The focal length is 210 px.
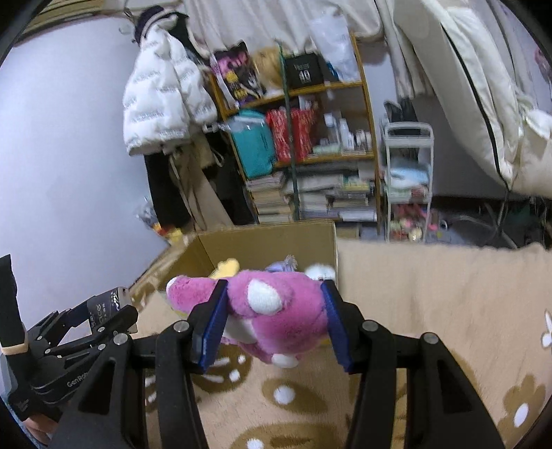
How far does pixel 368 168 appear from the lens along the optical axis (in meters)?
0.94

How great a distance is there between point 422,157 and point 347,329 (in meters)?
1.08

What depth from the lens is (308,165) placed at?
1043mm

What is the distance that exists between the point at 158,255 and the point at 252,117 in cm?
104.3

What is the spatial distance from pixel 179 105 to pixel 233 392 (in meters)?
0.95

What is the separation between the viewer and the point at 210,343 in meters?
0.07

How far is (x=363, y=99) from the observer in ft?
3.00

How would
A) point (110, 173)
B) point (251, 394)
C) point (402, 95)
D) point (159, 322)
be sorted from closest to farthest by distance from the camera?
point (251, 394) < point (159, 322) < point (402, 95) < point (110, 173)

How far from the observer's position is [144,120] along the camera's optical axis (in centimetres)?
67.4

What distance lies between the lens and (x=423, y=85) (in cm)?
63.8

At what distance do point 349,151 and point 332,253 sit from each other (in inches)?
28.85

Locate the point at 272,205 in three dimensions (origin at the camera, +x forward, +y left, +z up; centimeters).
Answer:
(115.7, 2.0, 10.3)

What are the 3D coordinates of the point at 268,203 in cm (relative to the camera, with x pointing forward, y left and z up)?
(115.2, 3.8, 11.4)

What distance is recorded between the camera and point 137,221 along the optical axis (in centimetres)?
112.6

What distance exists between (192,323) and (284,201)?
105.4 centimetres

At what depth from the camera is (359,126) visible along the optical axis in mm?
989

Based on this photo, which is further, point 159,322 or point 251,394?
point 159,322

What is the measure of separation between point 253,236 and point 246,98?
33.12 inches

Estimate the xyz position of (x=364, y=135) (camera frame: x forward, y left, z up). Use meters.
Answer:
(0.891, -0.414, 0.420)

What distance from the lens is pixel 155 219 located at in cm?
111.0

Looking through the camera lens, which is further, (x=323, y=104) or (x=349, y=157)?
(x=323, y=104)

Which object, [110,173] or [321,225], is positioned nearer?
[321,225]

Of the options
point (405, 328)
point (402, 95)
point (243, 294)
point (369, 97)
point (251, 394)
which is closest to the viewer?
point (243, 294)
